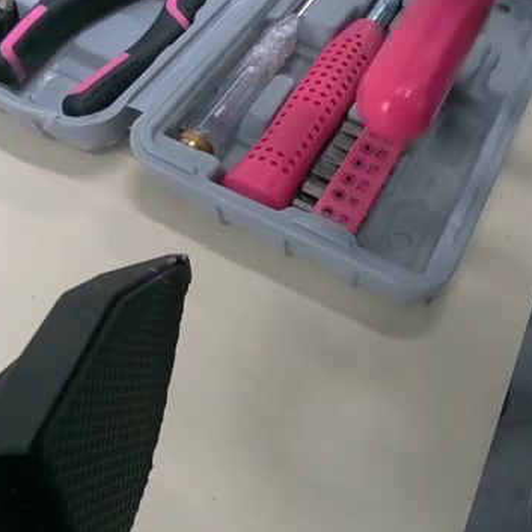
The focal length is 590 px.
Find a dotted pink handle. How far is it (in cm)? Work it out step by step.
Pixel: (309, 119)
Edges: (290, 96), (336, 132)
Span in the image = sqrt((336 - 290)^2 + (132 - 96)^2) = 58 px
Physical span: about 2.2 cm
Distance from the camera = focal length * physical span / span in the image = 590 * 2.2 / 58 = 22.4 cm
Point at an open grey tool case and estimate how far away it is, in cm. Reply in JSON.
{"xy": [362, 256], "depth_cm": 18.5}
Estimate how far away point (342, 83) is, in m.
0.227
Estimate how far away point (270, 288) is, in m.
0.195
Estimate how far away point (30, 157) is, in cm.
21.2
